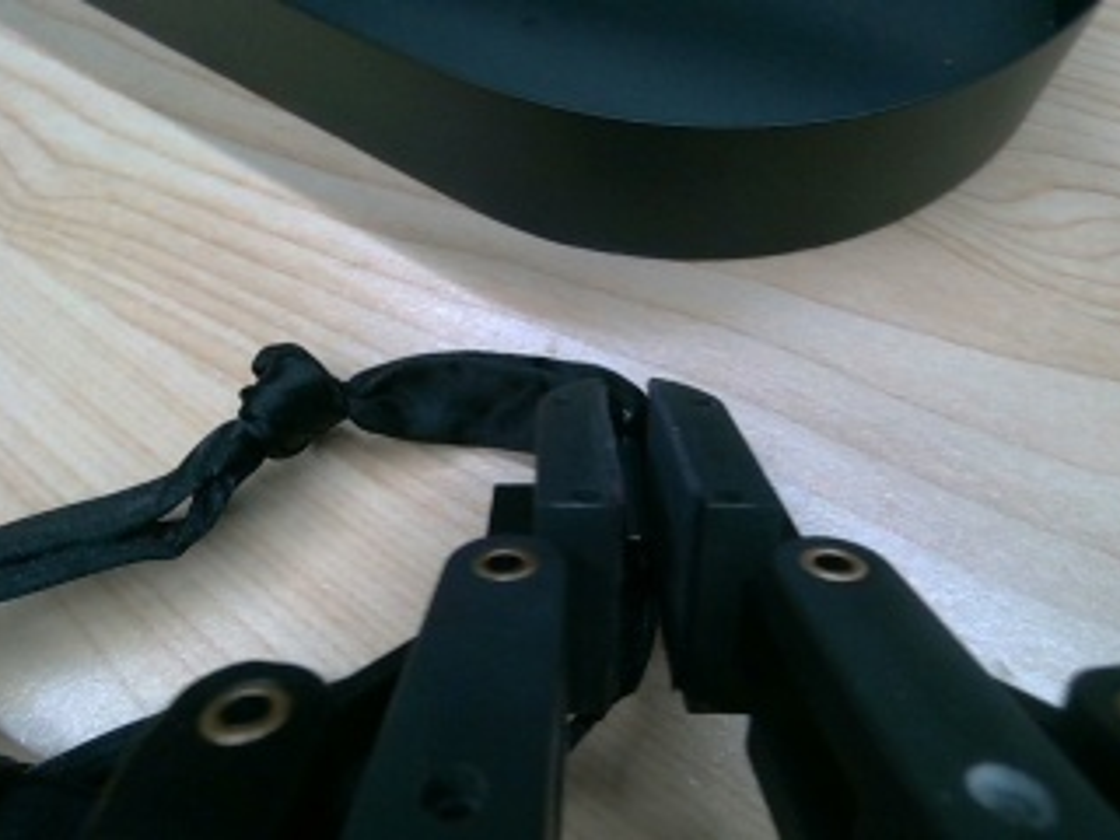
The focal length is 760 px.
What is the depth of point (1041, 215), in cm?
13.3
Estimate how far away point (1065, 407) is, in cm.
11.7
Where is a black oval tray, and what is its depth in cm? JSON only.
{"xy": [645, 166], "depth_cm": 11.0}
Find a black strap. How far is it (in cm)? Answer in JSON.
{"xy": [425, 386], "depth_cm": 10.0}
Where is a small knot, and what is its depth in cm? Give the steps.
Position in the image: (288, 400)
Opposite edges: (255, 360), (316, 432)
Span in the image = √((316 − 255)² + (432 − 360)²) = 94 px
Actual span ≈ 1.2 cm
Depth = focal length × actual span ÷ span in the image = 760 × 1.2 ÷ 94 = 9.7 cm
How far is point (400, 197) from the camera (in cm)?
13.9
